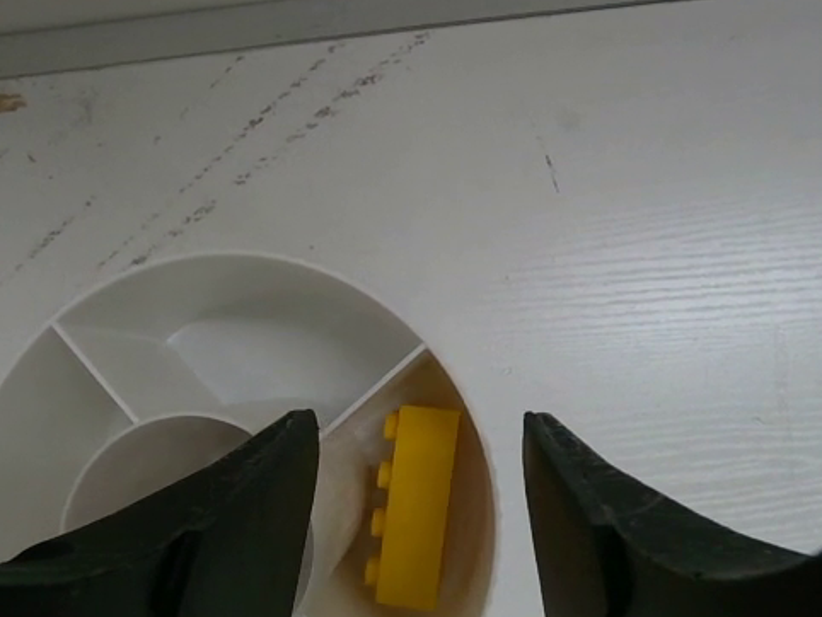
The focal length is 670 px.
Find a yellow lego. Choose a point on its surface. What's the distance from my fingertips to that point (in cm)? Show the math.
Where the fingertips would meet: at (415, 425), depth ≈ 14.9 cm
Yellow lego: at (411, 525), depth ≈ 21.0 cm
Ahead = object depth − fingertip depth = 21.0 − 14.9 = 6.1 cm
Right of the fingertips ≈ -0.3 cm
Down from the fingertips ≈ 3.8 cm
Distance = √(ahead² + right² + down²) = √(6.1² + (-0.3)² + 3.8²) = 7.2 cm
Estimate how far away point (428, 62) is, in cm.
28.1
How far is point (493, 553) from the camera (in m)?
0.181
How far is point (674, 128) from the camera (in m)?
0.277
